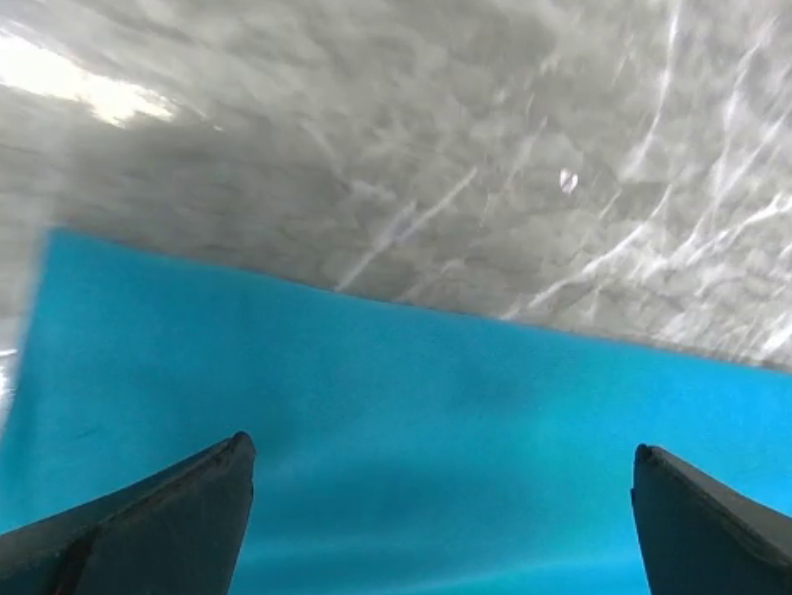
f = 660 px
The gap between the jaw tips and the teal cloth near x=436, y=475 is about 8 cm.
